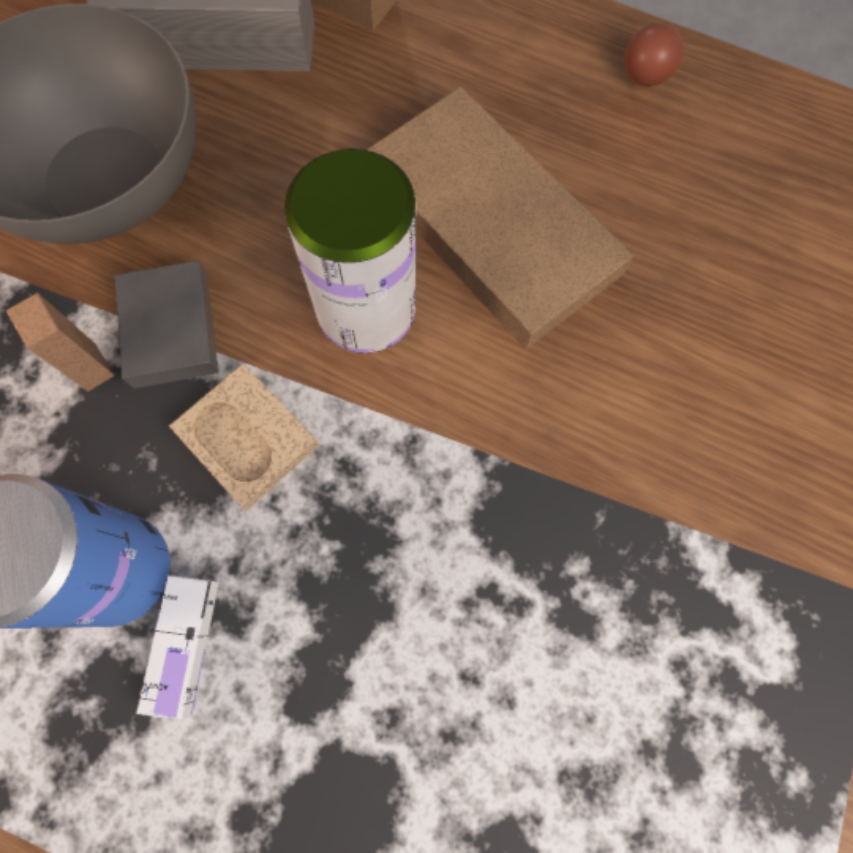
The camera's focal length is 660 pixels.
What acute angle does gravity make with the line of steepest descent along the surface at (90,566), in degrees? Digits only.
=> 0
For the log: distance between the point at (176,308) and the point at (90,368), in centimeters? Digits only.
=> 6
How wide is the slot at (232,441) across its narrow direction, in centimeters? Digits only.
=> 3
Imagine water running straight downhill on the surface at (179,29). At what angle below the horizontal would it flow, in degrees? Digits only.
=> 90
